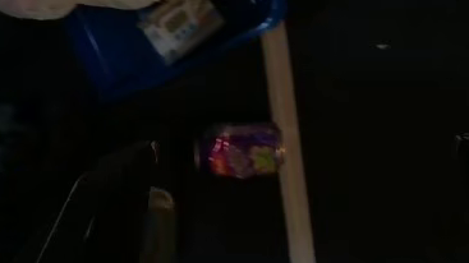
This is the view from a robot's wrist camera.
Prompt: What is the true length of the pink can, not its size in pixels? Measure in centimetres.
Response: About 9.2cm.

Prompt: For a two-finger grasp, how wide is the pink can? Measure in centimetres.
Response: About 5.6cm, judging by the image.

